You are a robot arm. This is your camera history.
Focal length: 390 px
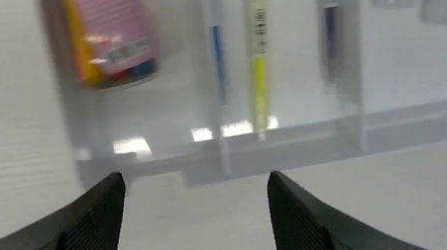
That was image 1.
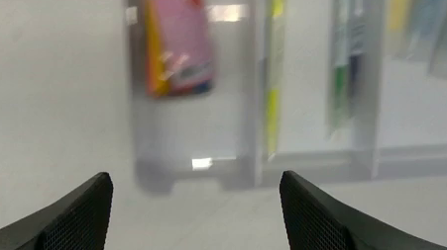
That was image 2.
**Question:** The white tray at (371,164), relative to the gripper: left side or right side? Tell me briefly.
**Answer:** To bring the tool in line with the white tray at (371,164), nudge it right.

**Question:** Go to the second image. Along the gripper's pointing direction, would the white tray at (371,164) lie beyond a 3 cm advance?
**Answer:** yes

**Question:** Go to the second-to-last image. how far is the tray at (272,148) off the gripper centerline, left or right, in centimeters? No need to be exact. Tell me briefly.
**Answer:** To be in line with the tray at (272,148), the fingertips should slide 5 cm right.

